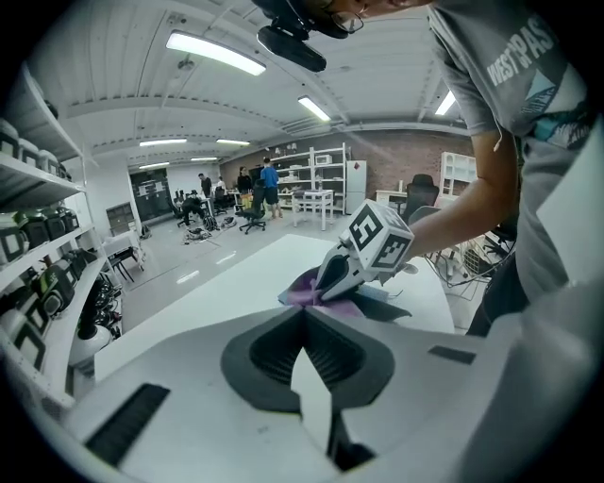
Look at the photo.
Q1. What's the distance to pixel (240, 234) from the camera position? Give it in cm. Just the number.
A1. 293.3

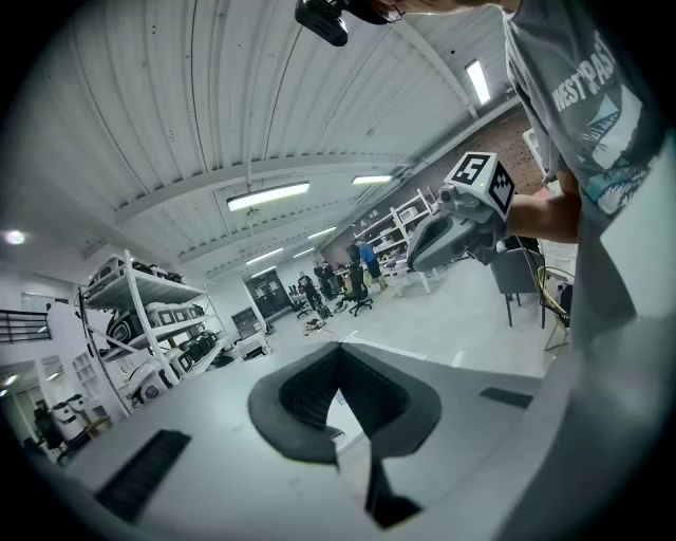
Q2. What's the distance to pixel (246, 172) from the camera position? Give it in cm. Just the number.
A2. 155.2

